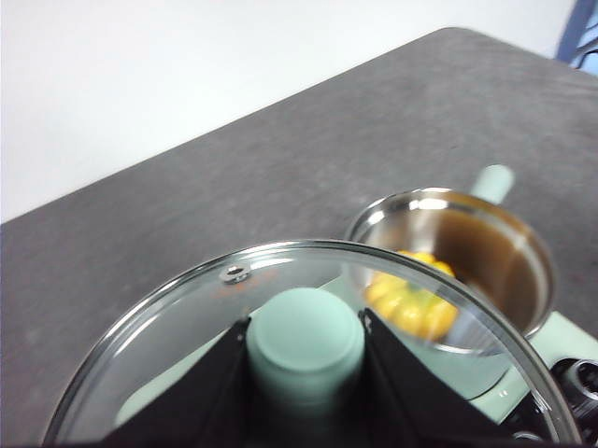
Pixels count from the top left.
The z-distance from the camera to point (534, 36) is 122cm.
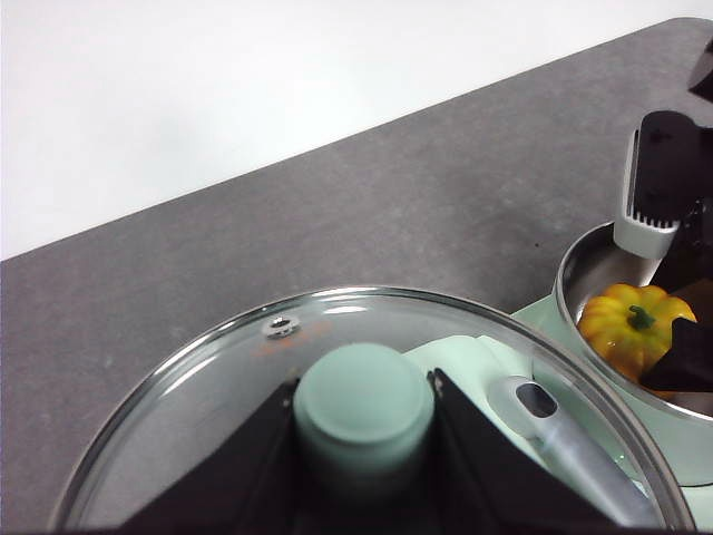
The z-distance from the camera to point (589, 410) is 16cm.
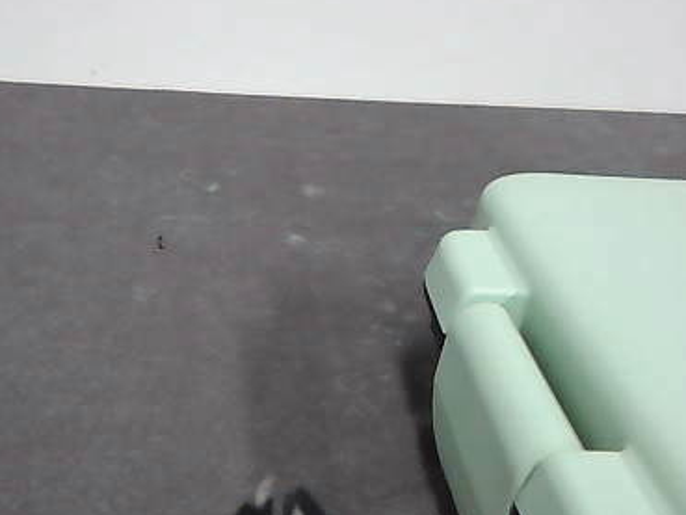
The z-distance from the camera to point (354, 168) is 57cm.
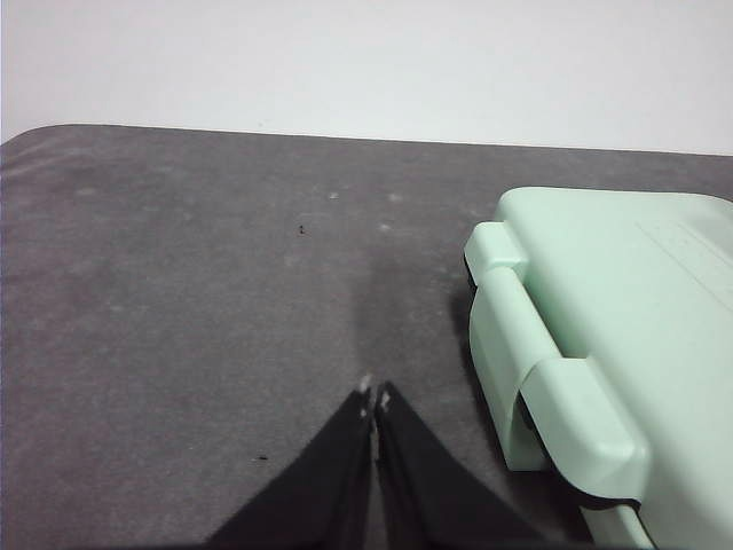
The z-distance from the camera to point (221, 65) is 63cm.
